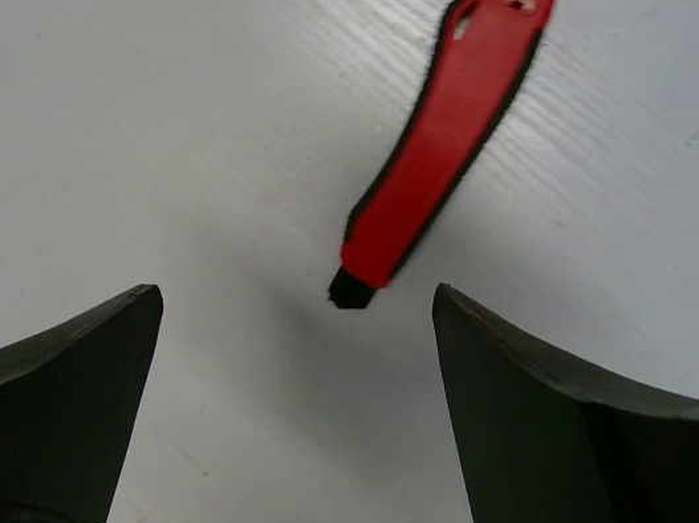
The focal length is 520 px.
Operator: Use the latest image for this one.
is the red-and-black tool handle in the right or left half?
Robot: right
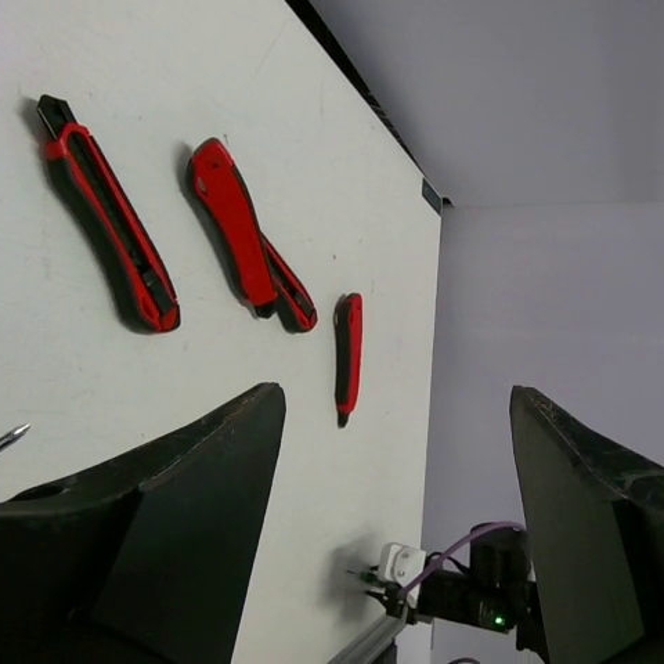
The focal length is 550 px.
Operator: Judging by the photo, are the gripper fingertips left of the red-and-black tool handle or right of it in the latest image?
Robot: right
